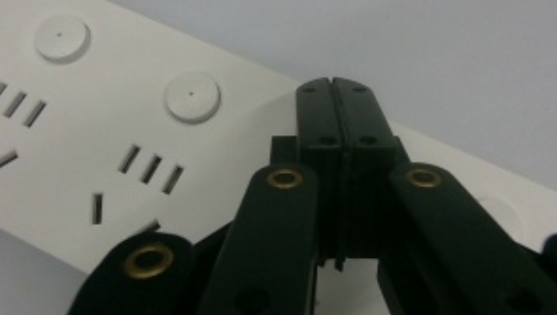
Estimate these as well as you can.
* **pixel (180, 178) z-depth:** 10.9 cm
* **the smooth white plastic power strip @ (72, 127) camera distance:** 11.3 cm
* **camera-to-pixel (202, 85) distance:** 11.5 cm
* **range delta pixel (318, 10) minus pixel (133, 165):** 5.0 cm
* **pixel (210, 23) distance from viewpoint:** 15.9 cm
